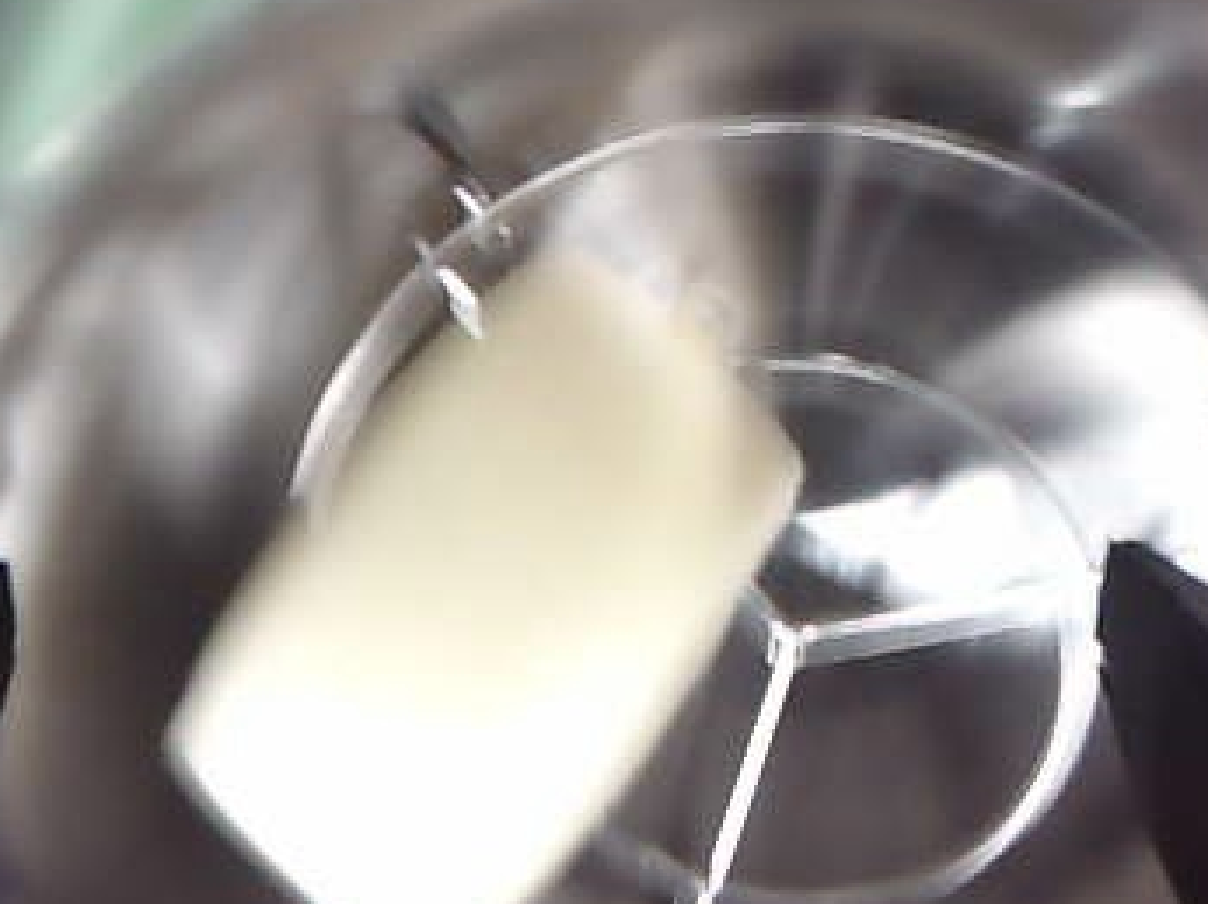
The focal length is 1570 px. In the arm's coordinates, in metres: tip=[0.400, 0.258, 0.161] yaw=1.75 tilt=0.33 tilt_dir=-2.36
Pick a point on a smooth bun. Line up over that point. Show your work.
Smooth bun: pixel (497, 616)
Going straight down, the gripper lands at: (588, 558)
Offset right in the image ≈ -0.008 m
Offset up in the image ≈ -0.005 m
Image right, in the arm's axes = (cos(yaw), sin(yaw)) = (cos(1.75), sin(1.75)) = (-0.178, 0.984)
Image up, in the arm's axes = (-sin(yaw), cos(yaw)) = (-0.984, -0.178)
Move = offset right * image right + offset up * image up = -0.008 * (-0.178, 0.984) + (-0.005) * (-0.984, -0.178) = (0.006, -0.007) m
Goal = tip + move = (0.400, 0.258) + (0.006, -0.007) = (0.406, 0.251) m
Distance to move = sqrt(0.006^2 + (-0.007)^2) = 0.009 m
Already lined up (within 0.02 m)? 0.009 < 0.02, so yes
